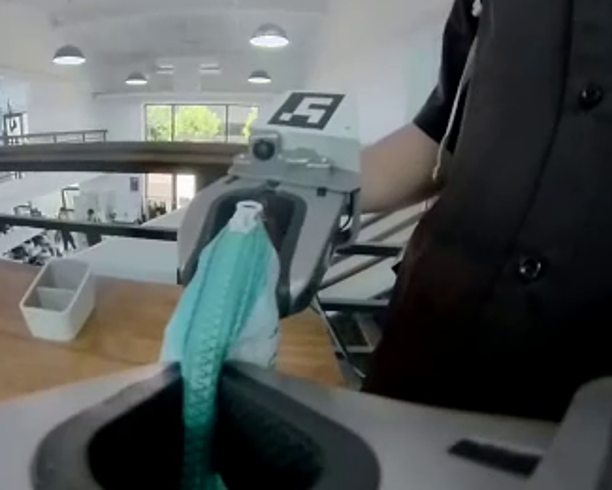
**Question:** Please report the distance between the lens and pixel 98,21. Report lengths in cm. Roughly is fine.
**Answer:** 294 cm

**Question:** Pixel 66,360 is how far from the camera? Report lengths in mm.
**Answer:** 296 mm

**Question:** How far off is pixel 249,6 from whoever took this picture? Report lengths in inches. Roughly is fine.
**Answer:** 138 in

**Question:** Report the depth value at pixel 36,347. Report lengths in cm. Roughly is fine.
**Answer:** 29 cm

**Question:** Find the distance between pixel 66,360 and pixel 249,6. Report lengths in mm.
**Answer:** 5011 mm

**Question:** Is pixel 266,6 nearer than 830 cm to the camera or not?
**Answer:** yes

